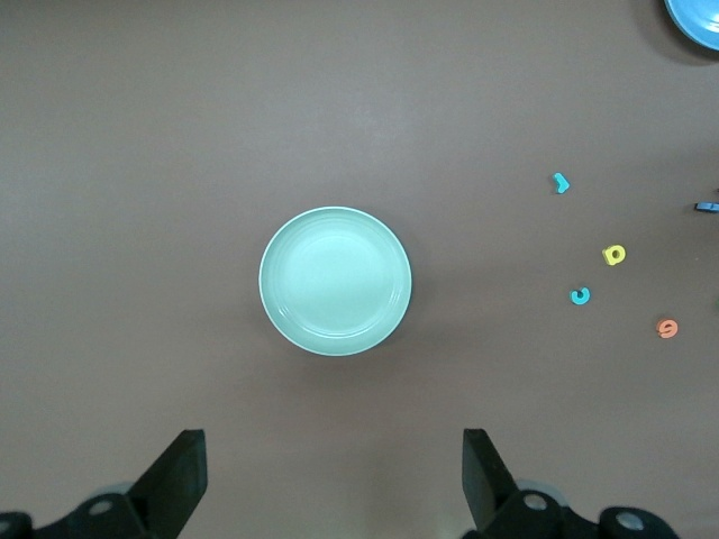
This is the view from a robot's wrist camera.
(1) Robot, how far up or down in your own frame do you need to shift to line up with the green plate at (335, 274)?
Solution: 2.5 cm up
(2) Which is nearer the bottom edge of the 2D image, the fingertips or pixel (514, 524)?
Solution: pixel (514, 524)
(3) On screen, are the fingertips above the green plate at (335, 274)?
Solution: no
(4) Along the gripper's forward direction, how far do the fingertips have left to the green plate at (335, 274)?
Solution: 42.2 cm
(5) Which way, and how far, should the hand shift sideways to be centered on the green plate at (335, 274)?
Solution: 2.7 cm to the left
